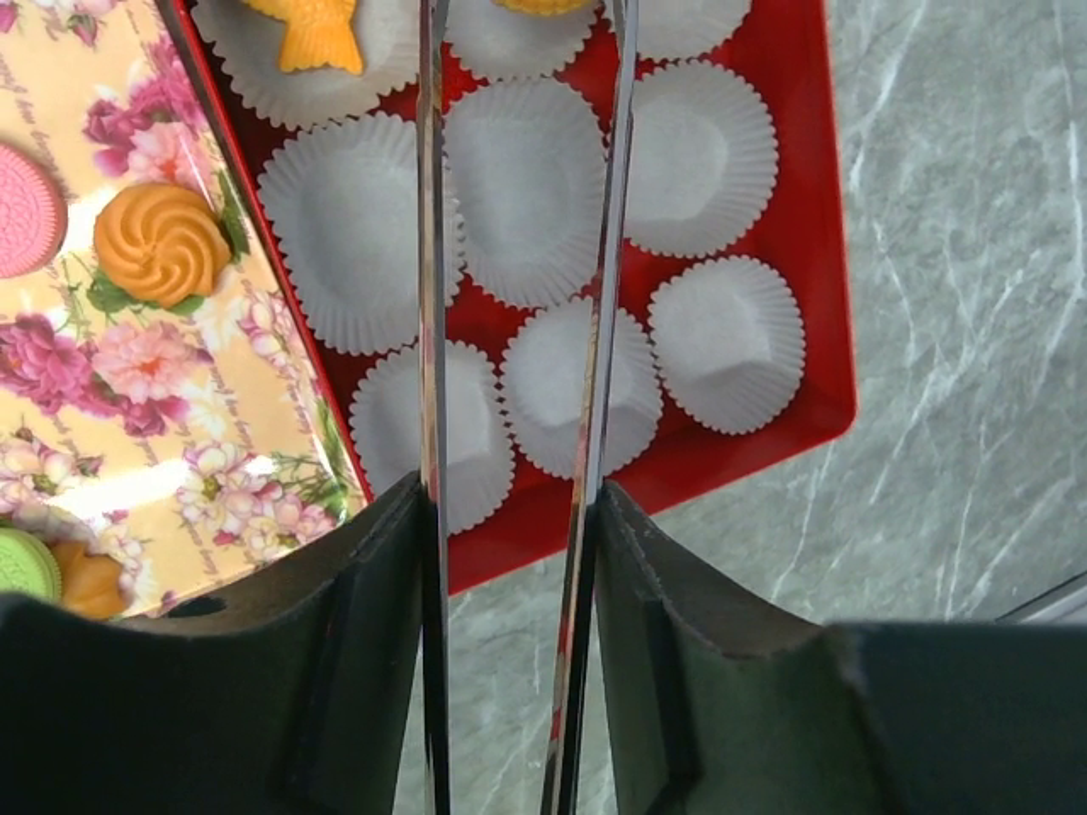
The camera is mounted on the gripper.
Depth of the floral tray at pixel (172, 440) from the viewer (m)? approx. 0.254 m
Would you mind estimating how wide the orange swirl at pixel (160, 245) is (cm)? approx. 4.0 cm
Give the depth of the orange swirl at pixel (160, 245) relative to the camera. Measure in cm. approx. 22.2 cm
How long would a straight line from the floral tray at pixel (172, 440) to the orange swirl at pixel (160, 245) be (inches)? approx. 3.0 in
